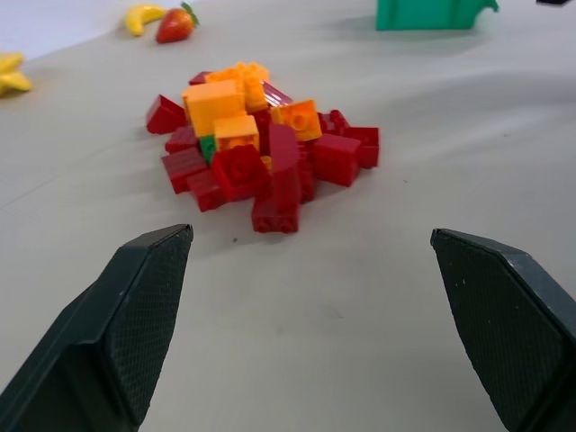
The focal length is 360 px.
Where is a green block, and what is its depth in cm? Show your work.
Pixel: (394, 13)
Endpoints: (376, 14), (477, 14)
Span in the image = 477 - 376 = 101 px
True span ~ 13.3 cm
Distance from the camera = focal length * true span / span in the image = 360 * 13.3 / 101 = 47.4 cm
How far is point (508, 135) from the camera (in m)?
0.285
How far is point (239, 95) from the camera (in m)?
0.266
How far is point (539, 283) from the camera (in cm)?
6.6
